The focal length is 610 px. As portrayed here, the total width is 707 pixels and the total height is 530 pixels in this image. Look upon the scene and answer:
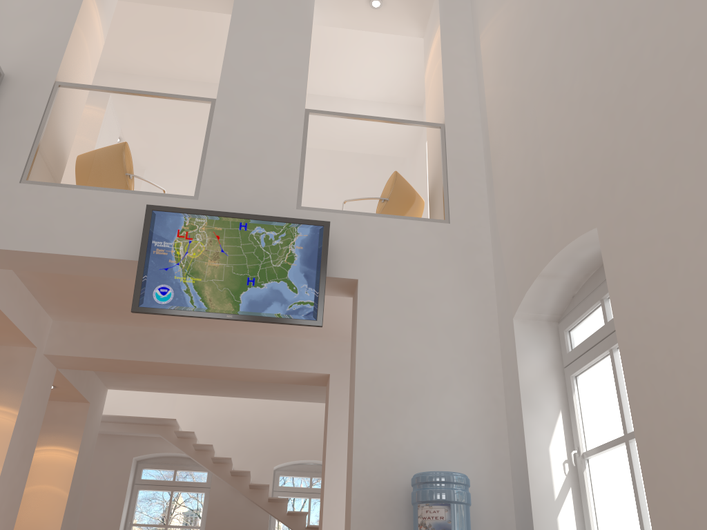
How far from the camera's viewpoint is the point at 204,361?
6.88 metres

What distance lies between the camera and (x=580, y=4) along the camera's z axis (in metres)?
3.81

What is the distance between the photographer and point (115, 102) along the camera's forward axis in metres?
5.38

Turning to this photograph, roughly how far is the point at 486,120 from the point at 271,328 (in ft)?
10.5

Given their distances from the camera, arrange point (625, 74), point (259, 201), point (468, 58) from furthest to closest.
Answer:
point (468, 58) > point (259, 201) > point (625, 74)

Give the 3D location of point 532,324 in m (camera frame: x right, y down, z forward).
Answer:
(1.32, 0.44, 4.51)

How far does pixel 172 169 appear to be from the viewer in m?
5.13

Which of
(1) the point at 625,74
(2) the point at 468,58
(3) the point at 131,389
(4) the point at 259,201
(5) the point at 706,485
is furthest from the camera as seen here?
(3) the point at 131,389

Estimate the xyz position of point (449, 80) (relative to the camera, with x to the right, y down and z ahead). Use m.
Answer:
(0.94, -1.80, 5.98)

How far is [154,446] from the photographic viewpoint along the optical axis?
10140mm

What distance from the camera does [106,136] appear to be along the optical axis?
5.20 meters

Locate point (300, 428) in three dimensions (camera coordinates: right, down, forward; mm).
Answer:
(-912, 2830, 10567)

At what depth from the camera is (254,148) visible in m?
5.31

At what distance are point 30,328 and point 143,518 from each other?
21.9 ft

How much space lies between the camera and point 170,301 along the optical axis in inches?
176

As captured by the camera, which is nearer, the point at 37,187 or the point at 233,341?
the point at 37,187

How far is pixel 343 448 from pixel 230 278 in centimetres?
291

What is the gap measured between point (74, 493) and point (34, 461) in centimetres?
67

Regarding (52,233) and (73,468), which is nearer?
(52,233)

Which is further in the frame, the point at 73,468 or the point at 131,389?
the point at 131,389

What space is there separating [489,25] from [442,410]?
3.63 metres

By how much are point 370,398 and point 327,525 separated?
2.54 metres

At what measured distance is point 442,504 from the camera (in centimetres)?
372
